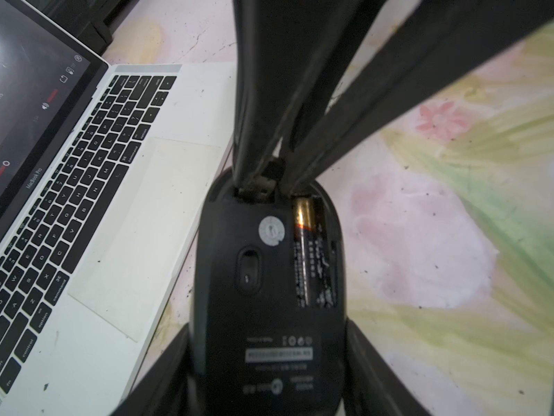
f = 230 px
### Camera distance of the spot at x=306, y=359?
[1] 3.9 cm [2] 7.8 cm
2

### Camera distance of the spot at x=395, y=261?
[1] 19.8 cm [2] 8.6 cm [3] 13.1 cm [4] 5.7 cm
3

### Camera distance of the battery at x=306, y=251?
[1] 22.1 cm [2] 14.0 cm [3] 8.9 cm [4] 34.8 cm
3

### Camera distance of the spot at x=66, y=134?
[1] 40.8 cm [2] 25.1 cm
2

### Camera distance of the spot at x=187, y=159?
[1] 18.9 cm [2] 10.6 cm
1

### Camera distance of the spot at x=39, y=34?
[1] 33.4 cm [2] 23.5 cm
2

